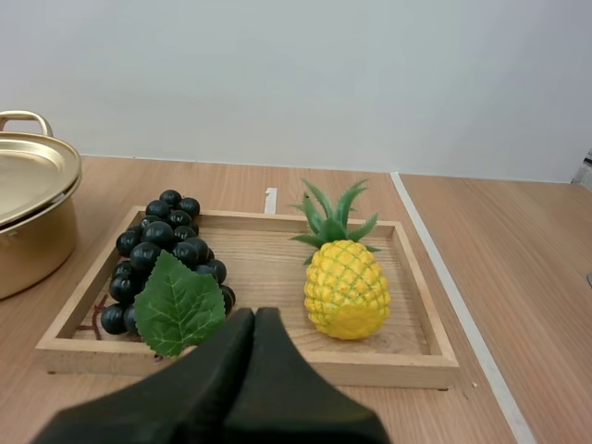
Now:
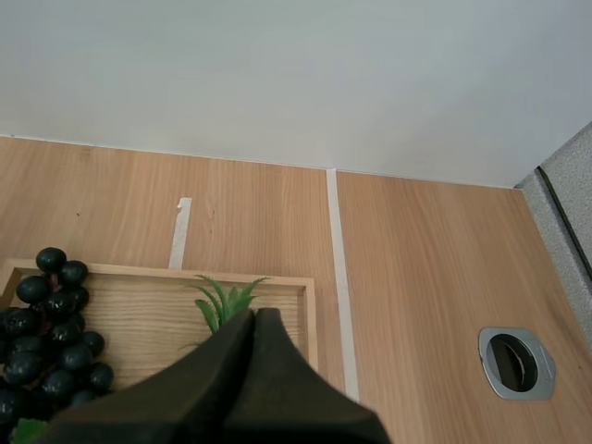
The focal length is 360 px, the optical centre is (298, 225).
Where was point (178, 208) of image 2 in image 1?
[267, 193]
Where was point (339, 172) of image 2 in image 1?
[401, 174]
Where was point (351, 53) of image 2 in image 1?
[402, 50]
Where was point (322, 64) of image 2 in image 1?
[381, 63]
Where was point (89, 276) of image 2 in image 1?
[199, 218]
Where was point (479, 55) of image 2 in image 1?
[504, 41]
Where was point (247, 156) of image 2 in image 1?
[320, 164]
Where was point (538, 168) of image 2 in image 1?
[586, 160]
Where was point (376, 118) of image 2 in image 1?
[429, 112]
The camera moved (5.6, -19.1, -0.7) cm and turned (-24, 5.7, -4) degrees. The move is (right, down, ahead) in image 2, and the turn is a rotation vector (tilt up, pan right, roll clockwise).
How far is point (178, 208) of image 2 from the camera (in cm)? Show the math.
In image 1: (267, 193)
Lens distortion: small
Corrected for the turn = (267, 193) rotated by (24, -5.7, 4) degrees = (231, 19)
Disparity in y = 19 - 208 = -189 px
Pixels from centre = 19 - 225 = -206 px
Depth = (focal length × move down - pixels from centre × move ahead) / disparity = (360 × (-19.1) - (-206) × (-0.7)) / (-189) = (-6876 - 144.2) / (-189) = -7020.2 / (-189) = 37.1 cm
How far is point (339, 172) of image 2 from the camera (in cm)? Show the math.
In image 1: (401, 174)
Lens distortion: small
Corrected for the turn = (401, 174) rotated by (24, -5.7, 4) degrees = (385, 11)
Disparity in y = 11 - 172 = -161 px
Pixels from centre = 11 - 225 = -214 px
Depth = (focal length × move down - pixels from centre × move ahead) / disparity = (360 × (-19.1) - (-214) × (-0.7)) / (-161) = (-6876 - 149.8) / (-161) = -7025.8 / (-161) = 43.6 cm
